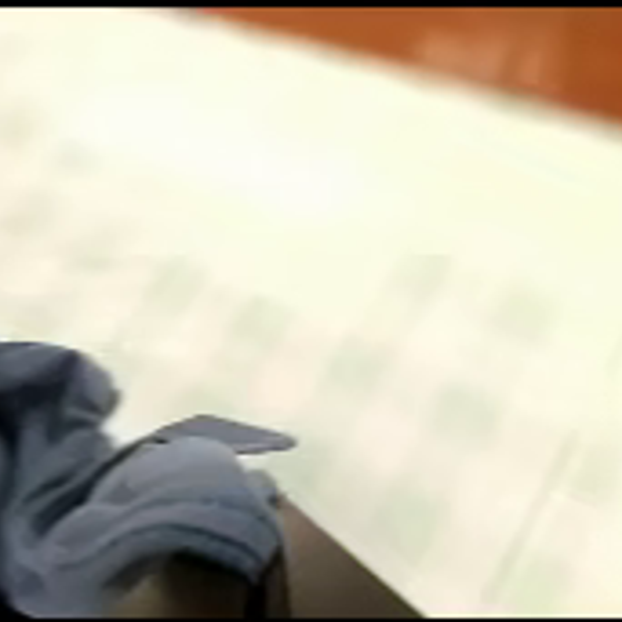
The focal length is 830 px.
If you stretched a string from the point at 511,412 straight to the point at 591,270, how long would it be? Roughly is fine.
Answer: 11 centimeters
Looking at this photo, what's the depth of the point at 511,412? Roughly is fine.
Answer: 52 centimeters
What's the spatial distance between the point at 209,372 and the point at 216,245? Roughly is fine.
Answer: 11 centimeters
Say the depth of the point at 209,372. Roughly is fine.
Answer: 56 centimeters
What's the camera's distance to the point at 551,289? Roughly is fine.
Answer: 56 centimeters
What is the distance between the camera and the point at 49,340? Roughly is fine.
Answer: 59 centimeters
